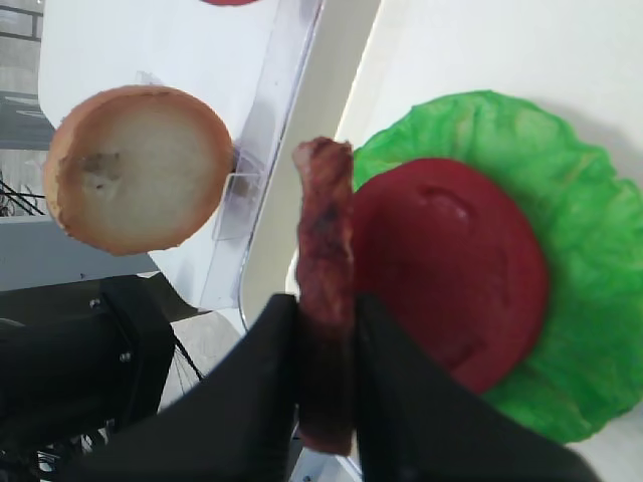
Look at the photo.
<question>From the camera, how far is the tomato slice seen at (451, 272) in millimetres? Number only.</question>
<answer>156</answer>
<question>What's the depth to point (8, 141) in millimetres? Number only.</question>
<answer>1041</answer>
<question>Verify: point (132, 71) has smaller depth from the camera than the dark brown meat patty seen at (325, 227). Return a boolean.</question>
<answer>False</answer>
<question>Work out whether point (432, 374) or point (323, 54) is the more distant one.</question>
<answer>point (323, 54)</answer>
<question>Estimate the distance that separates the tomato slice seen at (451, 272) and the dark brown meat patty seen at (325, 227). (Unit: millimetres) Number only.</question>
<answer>65</answer>
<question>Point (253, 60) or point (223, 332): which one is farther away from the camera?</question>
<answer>point (223, 332)</answer>
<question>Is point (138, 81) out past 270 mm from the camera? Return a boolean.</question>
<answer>True</answer>
